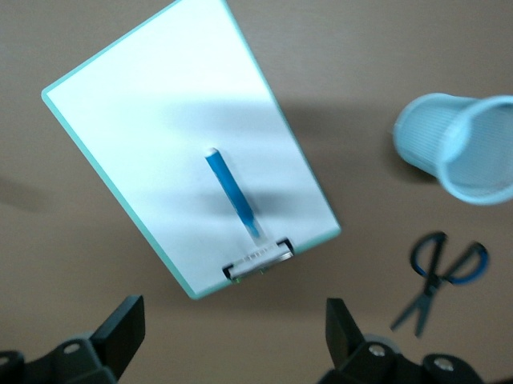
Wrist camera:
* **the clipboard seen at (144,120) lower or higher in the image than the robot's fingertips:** higher
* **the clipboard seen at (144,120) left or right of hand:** left
